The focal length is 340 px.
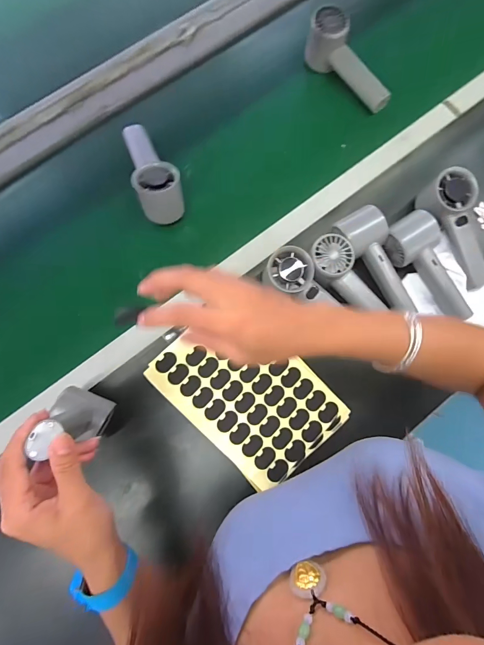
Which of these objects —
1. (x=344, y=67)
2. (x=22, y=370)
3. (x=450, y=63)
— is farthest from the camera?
(x=22, y=370)

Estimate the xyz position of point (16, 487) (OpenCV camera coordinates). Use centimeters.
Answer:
(-17.0, 12.9, 26.2)

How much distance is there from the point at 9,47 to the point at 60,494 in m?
0.960

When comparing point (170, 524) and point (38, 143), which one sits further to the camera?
point (38, 143)

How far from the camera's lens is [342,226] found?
0.437 metres

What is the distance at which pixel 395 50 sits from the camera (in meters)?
0.610

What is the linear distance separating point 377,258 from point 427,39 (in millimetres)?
457

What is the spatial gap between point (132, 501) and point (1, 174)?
0.525m

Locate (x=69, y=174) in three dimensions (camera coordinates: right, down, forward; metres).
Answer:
(-0.271, -0.229, 0.584)

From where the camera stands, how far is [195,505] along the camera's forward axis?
1.440 feet

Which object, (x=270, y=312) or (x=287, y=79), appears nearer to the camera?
(x=270, y=312)

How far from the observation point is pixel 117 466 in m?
0.428

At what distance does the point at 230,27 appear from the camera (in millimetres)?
596

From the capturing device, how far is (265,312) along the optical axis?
0.908 feet

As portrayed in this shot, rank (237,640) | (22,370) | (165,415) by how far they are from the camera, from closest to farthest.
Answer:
(237,640) < (165,415) < (22,370)

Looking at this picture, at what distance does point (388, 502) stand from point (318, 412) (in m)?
0.208

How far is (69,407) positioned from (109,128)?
443 millimetres

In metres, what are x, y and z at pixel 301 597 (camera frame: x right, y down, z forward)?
(0.037, 0.170, 0.190)

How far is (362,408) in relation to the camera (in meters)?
0.446

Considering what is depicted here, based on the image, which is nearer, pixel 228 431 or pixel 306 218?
pixel 228 431

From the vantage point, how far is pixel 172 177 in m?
0.462

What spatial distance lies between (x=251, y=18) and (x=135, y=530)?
0.793 m

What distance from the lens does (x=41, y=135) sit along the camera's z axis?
1.876ft
